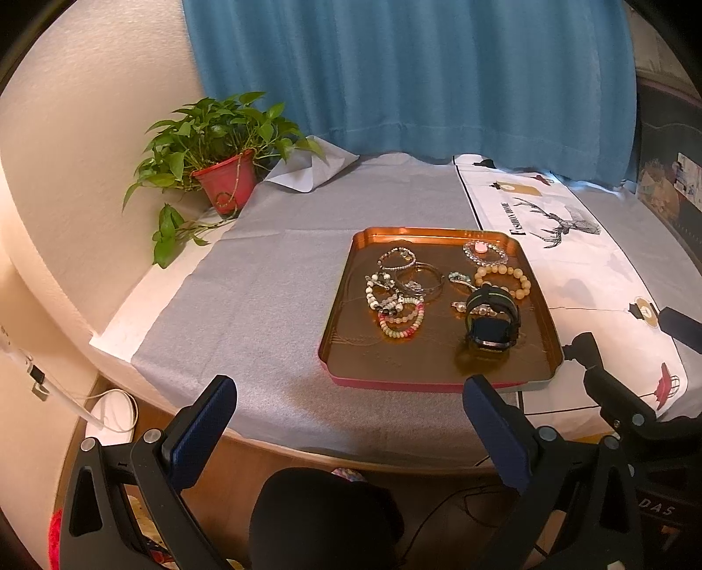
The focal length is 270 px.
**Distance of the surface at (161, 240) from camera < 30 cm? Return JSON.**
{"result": false}

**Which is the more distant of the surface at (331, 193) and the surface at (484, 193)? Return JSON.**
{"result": "surface at (331, 193)"}

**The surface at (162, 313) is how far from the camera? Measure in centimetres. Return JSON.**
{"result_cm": 37.7}

